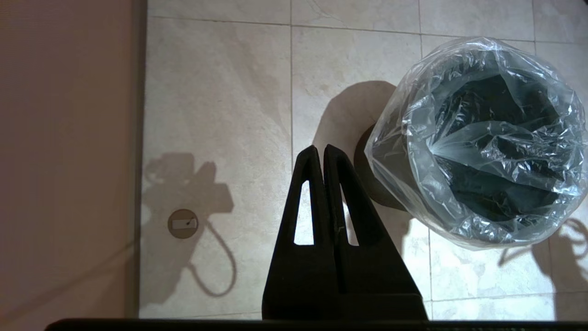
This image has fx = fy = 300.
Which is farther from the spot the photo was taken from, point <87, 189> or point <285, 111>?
Point <285, 111>
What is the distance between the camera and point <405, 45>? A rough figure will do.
68 cm
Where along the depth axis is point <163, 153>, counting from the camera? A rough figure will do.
60 cm
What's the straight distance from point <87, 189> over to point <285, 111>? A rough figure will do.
38 cm
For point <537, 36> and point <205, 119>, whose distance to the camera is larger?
Point <537, 36>
